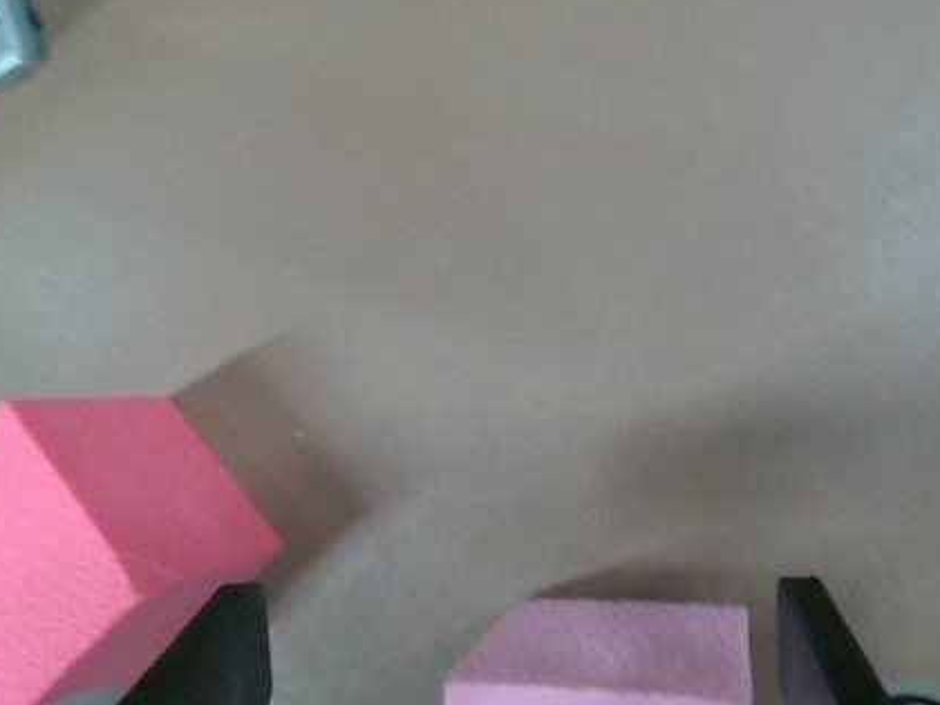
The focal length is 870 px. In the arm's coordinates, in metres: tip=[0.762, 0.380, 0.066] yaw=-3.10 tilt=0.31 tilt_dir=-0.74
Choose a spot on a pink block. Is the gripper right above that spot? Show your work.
Pink block: at (63, 544)
Spot straight below the gripper: (599, 527)
Offset right in the picture ≈ -0.111 m
Offset up in the picture ≈ 0.005 m
Picture right, in the arm's axes = (cos(yaw), sin(yaw)) = (cos(-3.10), sin(-3.10)) = (-0.999, -0.042)
Picture up, in the arm's axes = (-sin(yaw), cos(yaw)) = (0.042, -0.999)
Move = offset right * picture right + offset up * picture up = -0.111 * (-0.999, -0.042) + 0.005 * (0.042, -0.999) = (0.111, 0.000) m
New position = tip + move = (0.762, 0.380) + (0.111, 0.000) = (0.873, 0.380) m
Distance to move = sqrt(0.111^2 + 0.000^2) = 0.111 m
Lined up (within 0.02 m)? 0.111 >= 0.02, so no
